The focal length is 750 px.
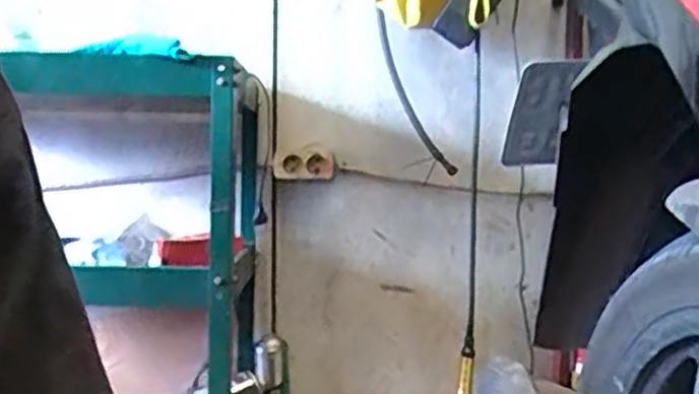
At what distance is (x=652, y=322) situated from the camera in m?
0.601

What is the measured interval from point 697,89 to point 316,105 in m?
1.277

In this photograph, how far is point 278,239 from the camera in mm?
1522

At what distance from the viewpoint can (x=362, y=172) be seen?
149.9 cm

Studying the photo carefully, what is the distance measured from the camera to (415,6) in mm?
1392

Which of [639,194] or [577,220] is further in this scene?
[577,220]

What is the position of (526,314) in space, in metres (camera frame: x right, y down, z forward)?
(0.318, 0.211, 1.339)

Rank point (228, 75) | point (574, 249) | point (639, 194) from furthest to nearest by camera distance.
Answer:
point (228, 75), point (574, 249), point (639, 194)

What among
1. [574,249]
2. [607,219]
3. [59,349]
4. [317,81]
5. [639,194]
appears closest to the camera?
[59,349]

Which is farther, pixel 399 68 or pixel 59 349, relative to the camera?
pixel 399 68

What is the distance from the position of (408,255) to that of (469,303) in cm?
15.3

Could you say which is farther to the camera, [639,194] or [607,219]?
[607,219]

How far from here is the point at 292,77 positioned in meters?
1.549

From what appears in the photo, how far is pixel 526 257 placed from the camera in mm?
1361

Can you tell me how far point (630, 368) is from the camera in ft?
2.111

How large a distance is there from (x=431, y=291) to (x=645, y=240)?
2.497 feet

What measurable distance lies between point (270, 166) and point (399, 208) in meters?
0.272

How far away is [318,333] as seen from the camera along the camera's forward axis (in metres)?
1.486

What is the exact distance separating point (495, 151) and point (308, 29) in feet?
1.513

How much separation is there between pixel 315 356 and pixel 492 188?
479 mm

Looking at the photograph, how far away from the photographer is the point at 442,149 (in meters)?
1.410

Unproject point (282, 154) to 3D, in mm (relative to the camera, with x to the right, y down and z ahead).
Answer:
(-132, -84, 1480)

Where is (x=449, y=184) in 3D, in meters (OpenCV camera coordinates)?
(0.192, -0.024, 1.431)
